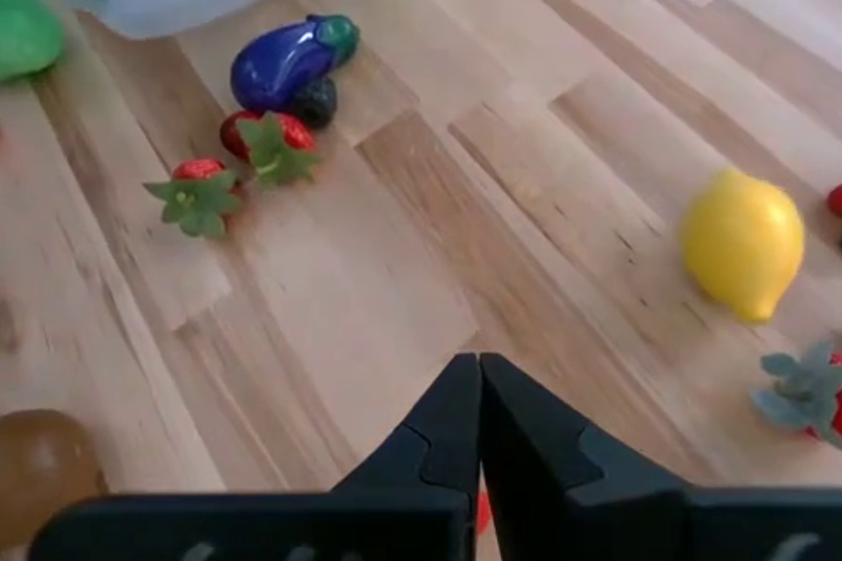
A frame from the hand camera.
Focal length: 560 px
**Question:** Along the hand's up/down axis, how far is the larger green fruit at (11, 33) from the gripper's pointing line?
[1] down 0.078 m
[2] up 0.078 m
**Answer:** [2]

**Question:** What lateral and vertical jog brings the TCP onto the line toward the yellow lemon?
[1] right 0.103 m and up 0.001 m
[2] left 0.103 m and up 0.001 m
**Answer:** [1]

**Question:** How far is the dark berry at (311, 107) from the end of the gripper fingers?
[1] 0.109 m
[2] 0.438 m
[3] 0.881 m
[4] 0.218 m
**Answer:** [4]

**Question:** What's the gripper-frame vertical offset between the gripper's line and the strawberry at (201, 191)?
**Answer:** up 0.005 m

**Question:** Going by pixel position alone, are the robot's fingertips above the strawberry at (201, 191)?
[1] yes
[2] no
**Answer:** [2]

